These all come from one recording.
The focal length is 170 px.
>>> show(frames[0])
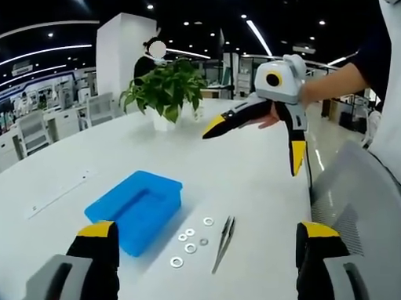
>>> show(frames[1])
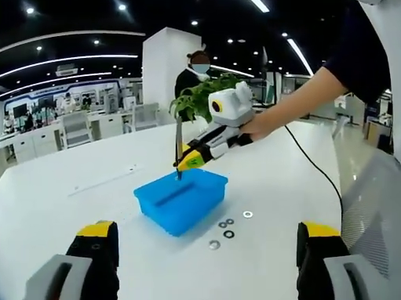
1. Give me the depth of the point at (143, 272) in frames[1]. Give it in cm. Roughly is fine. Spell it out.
Eighteen centimetres.
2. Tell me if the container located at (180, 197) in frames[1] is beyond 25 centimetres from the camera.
Yes.
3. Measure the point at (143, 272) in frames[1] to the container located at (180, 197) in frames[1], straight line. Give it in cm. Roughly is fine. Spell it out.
Twenty centimetres.
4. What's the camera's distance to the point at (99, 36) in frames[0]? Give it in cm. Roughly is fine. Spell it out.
Two hundred fifty-five centimetres.
